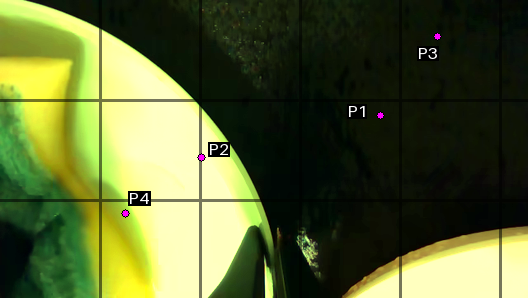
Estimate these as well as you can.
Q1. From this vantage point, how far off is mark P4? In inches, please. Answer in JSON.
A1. {"estimate_in": 4}

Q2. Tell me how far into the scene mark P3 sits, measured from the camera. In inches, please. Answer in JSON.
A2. {"estimate_in": 3}

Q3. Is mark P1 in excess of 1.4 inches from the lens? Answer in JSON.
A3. {"estimate": true}

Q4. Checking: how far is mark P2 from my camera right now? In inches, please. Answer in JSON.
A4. {"estimate_in": 4}

